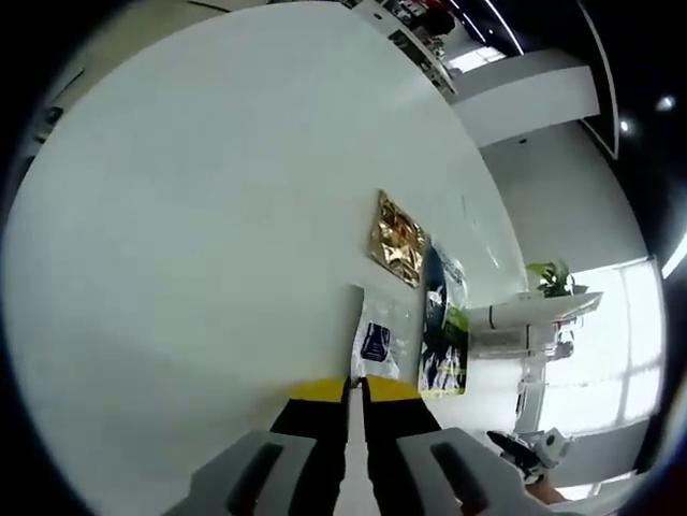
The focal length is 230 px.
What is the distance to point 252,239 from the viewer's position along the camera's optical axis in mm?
100

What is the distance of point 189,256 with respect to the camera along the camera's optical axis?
0.255 ft

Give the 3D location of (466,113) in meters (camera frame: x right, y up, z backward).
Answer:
(1.204, 1.705, -1.764)

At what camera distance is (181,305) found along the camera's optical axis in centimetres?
7.2

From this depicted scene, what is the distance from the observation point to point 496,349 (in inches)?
8.73

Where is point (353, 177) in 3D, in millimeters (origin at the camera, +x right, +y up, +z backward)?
(0, 70, -158)

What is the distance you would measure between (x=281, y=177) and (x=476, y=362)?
1.100 ft

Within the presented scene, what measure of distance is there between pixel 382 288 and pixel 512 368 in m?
0.713

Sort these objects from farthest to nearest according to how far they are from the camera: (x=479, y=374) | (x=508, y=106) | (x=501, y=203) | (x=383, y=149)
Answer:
(x=508, y=106), (x=501, y=203), (x=479, y=374), (x=383, y=149)

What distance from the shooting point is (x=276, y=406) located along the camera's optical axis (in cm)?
9.1

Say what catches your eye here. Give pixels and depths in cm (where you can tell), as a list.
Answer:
- dark blue label (376, 342): 14.4 cm
- crumpled gold foil sachet (398, 239): 17.9 cm
- white table (193, 215): 8.1 cm
- potted plant (550, 280)

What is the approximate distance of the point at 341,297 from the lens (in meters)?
0.132

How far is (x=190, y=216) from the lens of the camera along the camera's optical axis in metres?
0.079

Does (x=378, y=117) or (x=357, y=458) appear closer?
(x=357, y=458)

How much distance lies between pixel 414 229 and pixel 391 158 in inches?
3.00

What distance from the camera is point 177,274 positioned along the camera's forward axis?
7.3cm

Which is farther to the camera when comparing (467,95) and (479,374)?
(467,95)
